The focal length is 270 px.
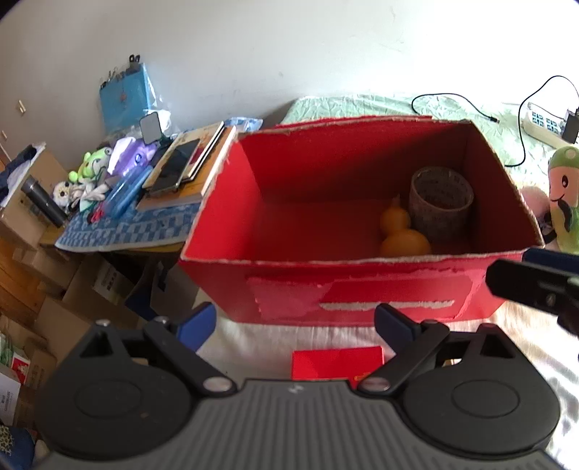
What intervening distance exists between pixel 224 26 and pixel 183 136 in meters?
0.32

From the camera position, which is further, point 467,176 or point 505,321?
point 467,176

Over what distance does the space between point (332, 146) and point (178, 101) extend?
65.7cm

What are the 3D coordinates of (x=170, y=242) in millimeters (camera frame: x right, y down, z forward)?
(-226, 4, 439)

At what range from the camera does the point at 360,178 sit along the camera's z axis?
1.159 ft

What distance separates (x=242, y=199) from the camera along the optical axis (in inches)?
13.14

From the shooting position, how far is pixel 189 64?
60.7 cm

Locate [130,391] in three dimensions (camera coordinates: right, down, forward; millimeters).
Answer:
(-42, 38, 49)

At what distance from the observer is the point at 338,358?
217mm

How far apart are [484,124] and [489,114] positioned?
74mm

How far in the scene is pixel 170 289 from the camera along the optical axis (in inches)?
35.89

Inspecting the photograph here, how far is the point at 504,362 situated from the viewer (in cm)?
5.6

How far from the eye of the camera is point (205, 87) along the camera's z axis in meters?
0.67

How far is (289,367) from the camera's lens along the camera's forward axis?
0.855ft

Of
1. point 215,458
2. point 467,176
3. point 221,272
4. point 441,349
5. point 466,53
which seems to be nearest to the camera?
point 215,458

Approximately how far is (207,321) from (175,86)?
2.670 feet

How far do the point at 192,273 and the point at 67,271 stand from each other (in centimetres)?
110.9

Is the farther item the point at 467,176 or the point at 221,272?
the point at 467,176

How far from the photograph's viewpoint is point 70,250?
53.6 centimetres

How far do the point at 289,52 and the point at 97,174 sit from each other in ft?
2.22

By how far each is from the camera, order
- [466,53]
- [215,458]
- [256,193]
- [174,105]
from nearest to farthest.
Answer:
[215,458] < [256,193] < [466,53] < [174,105]

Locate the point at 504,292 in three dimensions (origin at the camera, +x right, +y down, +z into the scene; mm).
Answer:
(99, 25, 99)

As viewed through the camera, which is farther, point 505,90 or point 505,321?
point 505,90
